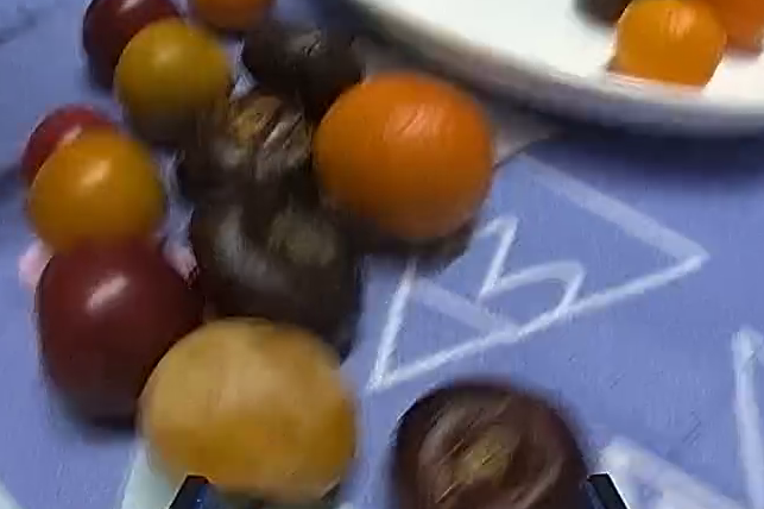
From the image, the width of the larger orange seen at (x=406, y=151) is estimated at 0.044 metres.
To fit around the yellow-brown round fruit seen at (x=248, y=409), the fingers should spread 0.040 metres.
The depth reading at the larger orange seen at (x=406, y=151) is 0.169 metres.
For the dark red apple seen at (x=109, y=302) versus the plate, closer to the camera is the dark red apple.
